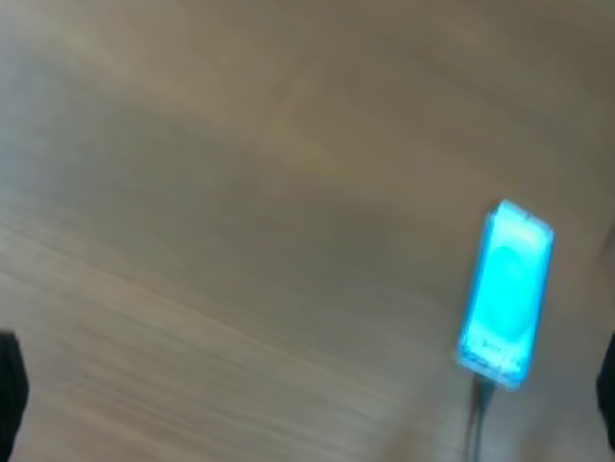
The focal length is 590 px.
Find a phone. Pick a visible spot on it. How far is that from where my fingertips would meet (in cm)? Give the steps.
Where the fingertips would meet: at (311, 362), depth: about 9.5 cm
Phone: at (495, 342), depth: about 50.2 cm
Ahead = object depth - fingertip depth = 50.2 - 9.5 = 40.7 cm
Right of the fingertips: about 15.2 cm
Down from the fingertips: about 12.7 cm
Total distance = sqrt(ahead^2 + right^2 + down^2) = sqrt(40.7^2 + 15.2^2 + 12.7^2) = 45.3 cm
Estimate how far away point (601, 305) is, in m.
0.57
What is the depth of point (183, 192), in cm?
43.0
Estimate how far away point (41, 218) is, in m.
0.39
